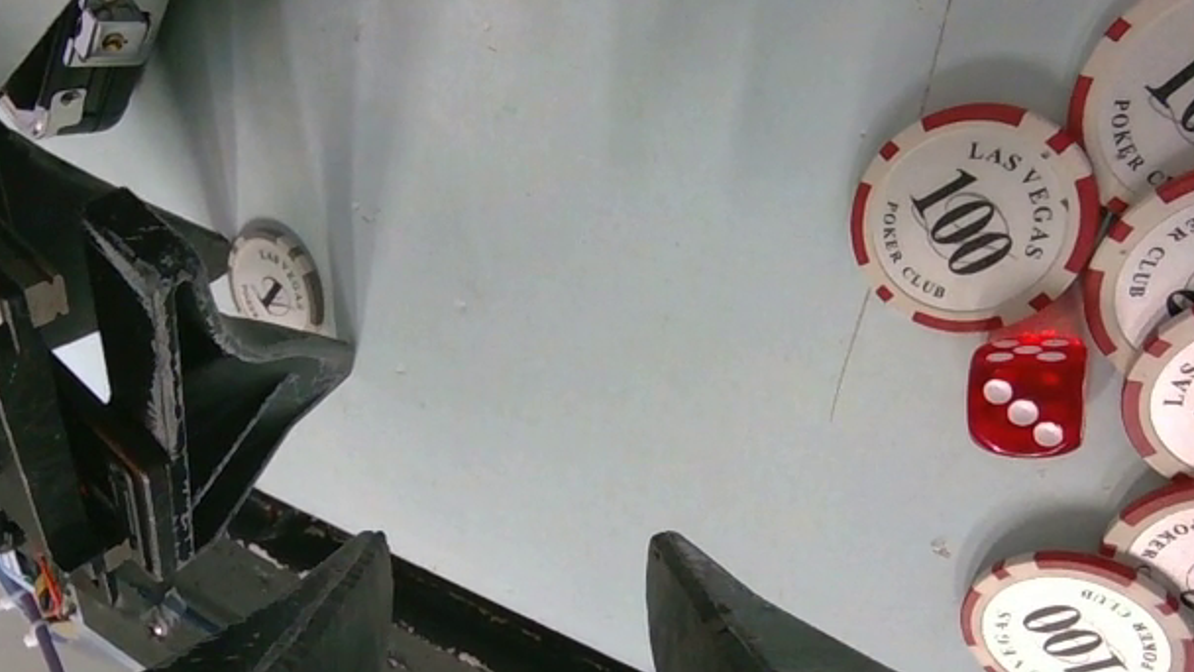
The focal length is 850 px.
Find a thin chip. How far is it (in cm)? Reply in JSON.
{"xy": [973, 223], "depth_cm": 14.8}
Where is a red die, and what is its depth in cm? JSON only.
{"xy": [1030, 364], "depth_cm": 14.3}
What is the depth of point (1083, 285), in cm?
14.4
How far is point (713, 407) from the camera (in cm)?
19.7
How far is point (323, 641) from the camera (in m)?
0.100
